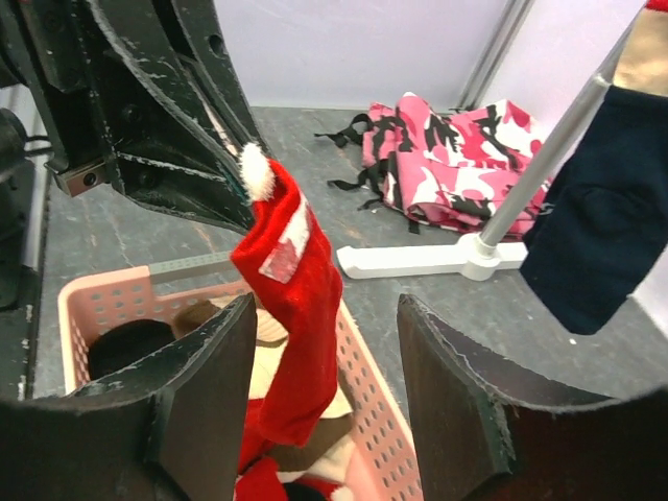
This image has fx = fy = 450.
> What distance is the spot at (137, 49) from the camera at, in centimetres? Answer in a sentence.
The camera sees the spot at (137, 49) at a depth of 14.7 cm.
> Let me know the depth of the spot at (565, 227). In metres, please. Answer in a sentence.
The camera sees the spot at (565, 227) at a depth of 0.330 m.
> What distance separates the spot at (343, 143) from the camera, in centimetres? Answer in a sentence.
The spot at (343, 143) lies at roughly 67.4 cm from the camera.
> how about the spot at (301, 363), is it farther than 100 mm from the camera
Yes.
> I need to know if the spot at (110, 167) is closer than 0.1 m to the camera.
No.
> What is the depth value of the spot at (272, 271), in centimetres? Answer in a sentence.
Seen from the camera, the spot at (272, 271) lies at a depth of 13.1 cm.
